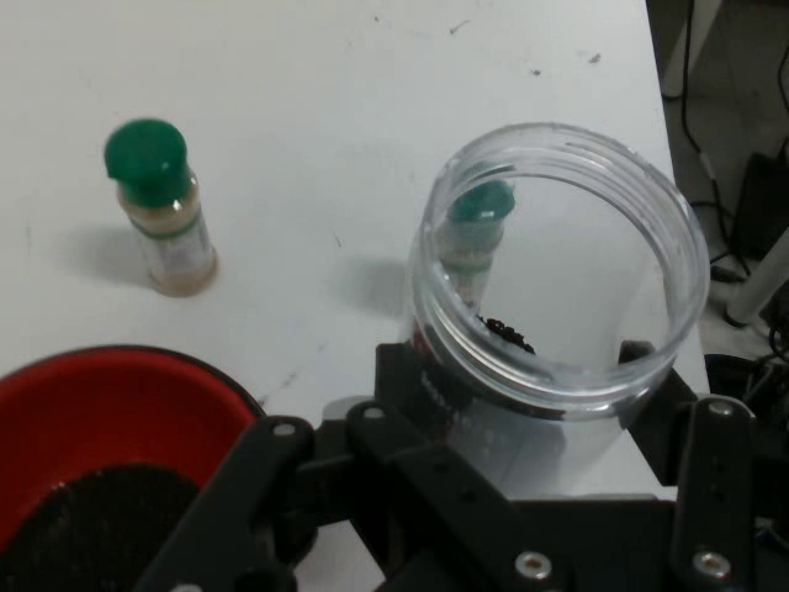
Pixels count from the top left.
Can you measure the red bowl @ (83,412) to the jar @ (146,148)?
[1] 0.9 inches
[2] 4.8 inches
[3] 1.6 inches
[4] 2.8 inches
[2] 4.8 inches
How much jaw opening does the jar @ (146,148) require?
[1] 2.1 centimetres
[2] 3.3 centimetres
[2] 3.3 centimetres
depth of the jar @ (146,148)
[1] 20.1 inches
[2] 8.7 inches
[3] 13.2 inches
[3] 13.2 inches
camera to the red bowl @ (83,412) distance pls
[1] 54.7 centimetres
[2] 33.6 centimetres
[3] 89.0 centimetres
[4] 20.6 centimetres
[2] 33.6 centimetres
